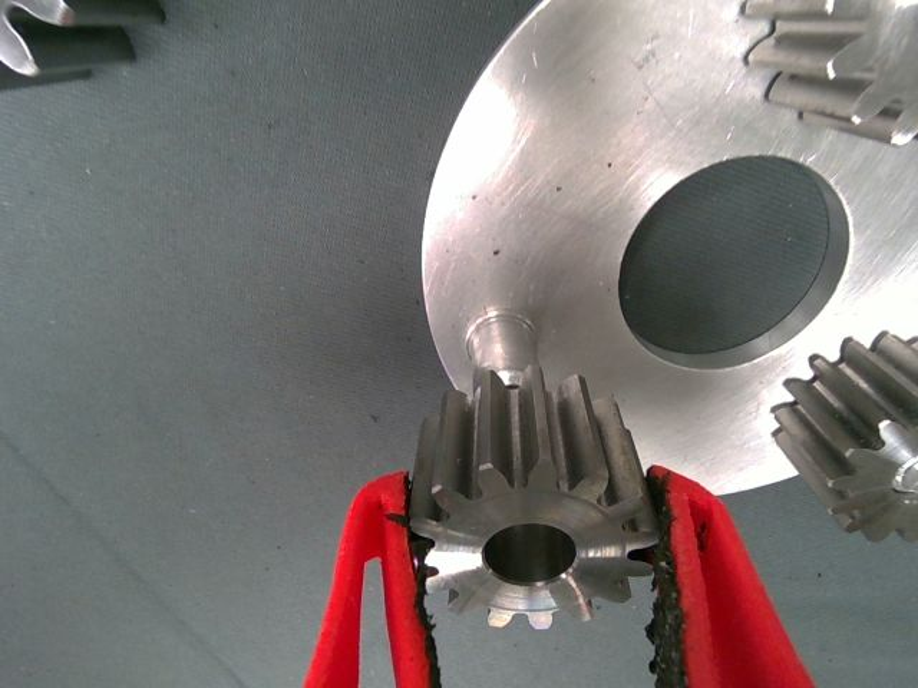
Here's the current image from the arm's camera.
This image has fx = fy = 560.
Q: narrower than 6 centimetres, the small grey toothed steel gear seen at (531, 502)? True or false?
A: True
